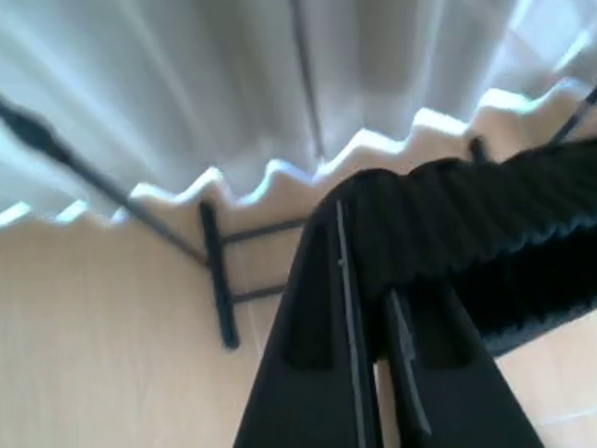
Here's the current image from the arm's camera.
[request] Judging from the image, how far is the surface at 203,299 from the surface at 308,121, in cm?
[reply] About 55cm, straight-line.
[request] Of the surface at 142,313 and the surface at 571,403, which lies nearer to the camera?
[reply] Should be the surface at 571,403.
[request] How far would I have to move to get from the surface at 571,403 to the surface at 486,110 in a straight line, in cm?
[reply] Straight line: 79cm.
